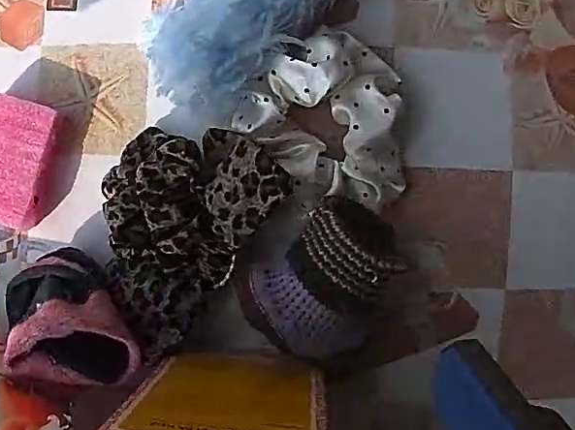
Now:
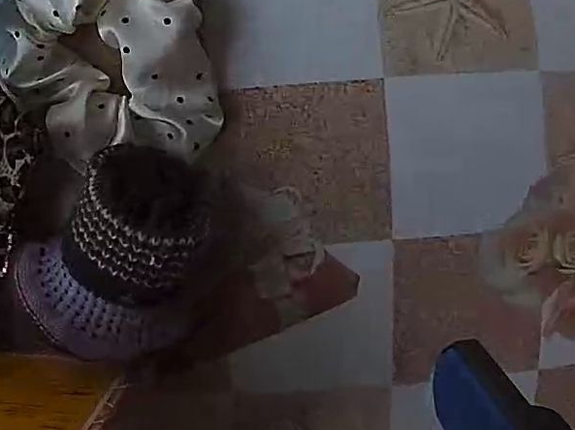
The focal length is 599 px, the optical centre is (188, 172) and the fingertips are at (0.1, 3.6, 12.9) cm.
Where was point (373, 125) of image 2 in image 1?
[501, 204]
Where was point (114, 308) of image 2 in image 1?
[331, 315]
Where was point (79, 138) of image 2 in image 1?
[305, 187]
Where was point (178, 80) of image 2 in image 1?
[382, 154]
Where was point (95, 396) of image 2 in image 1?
[304, 383]
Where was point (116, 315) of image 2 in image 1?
[330, 320]
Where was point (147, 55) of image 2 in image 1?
[370, 133]
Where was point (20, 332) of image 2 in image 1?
[213, 337]
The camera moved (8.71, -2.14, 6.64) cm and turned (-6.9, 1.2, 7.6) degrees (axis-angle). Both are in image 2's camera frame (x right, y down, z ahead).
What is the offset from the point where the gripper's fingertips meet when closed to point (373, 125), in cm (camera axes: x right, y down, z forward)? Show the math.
Match in image 1: (501, 204)
Lens distortion: too large to triangulate
Depth: about 22.0 cm
Right of the camera: about 7.0 cm
Down from the camera: about -1.8 cm
Offset = (right, down, depth) - fingertips = (7.0, -1.8, 22.0) - (0.1, 3.6, 12.9) = (6.9, -5.4, 9.1) cm
Between the fingers? no
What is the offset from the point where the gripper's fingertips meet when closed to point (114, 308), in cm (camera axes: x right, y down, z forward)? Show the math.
Match in image 1: (331, 315)
Lens distortion: small
Corrected for the turn = (331, 315) rotated by (6.9, -1.2, -7.6) degrees = (328, 222)
Disparity in x = 328 - 114 = 214 px
Pixels from centre = 328 - 188 = 140 px
Depth = (focal length * move right - pixels from centre * move ahead) / disparity = (599 * 8.71 - 140 * 6.64) / 214 = (5217.29 - 929.6) / 214 = 4287.69 / 214 = 20.0 cm
Right of the camera: about -2.5 cm
Down from the camera: about 4.7 cm
Offset = (right, down, depth) - fingertips = (-2.5, 4.7, 20.0) - (0.1, 3.6, 12.9) = (-2.6, 1.1, 7.1) cm
Between the fingers? no
